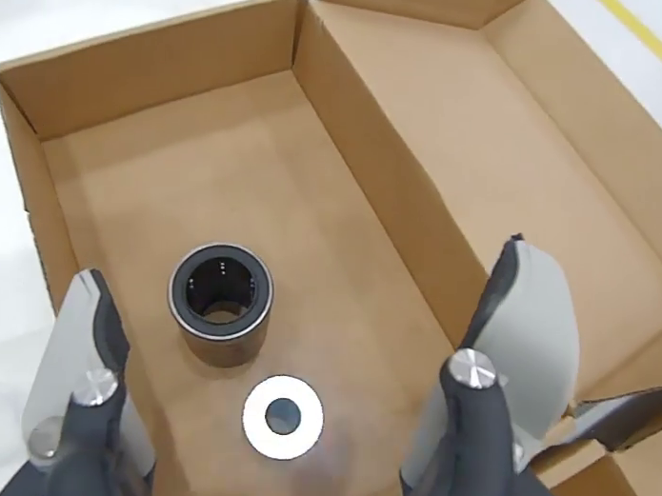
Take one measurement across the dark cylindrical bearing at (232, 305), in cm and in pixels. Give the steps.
Real span ~ 4.8 cm
Opposite edges: (170, 305), (270, 305)
Apparent span = 270 - 170 = 100 px
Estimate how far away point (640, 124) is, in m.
0.357
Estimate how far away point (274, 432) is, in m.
0.256
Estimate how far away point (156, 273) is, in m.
0.291
